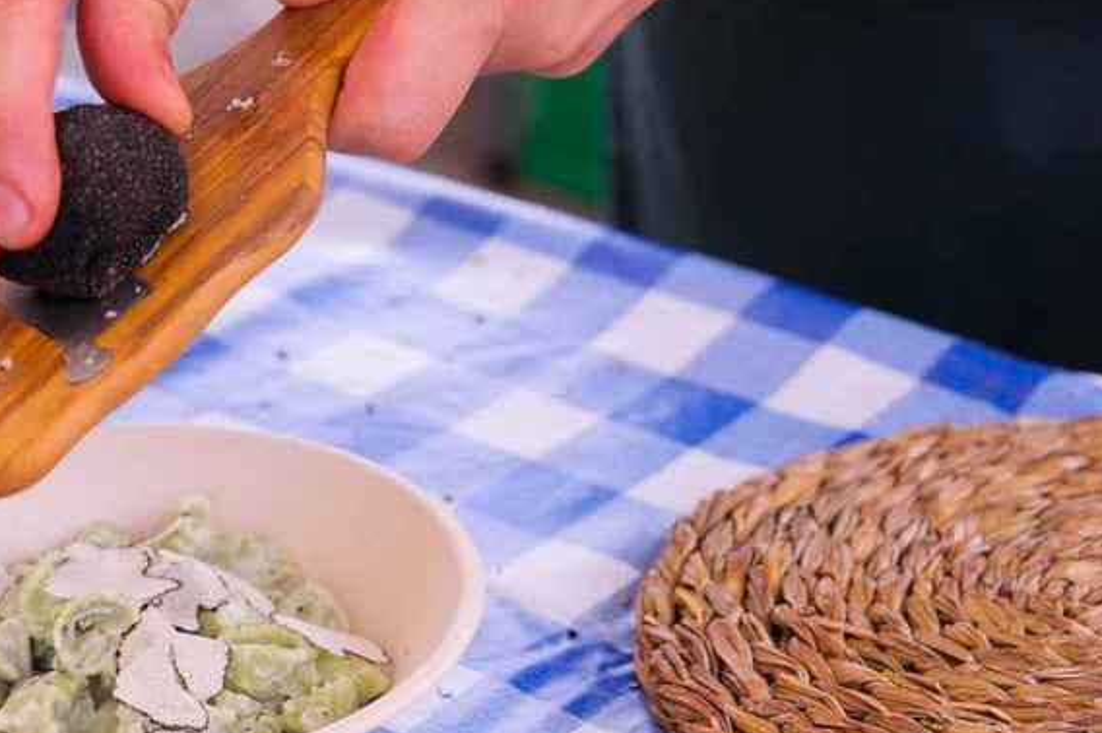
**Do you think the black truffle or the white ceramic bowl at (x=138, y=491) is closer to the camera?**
black truffle

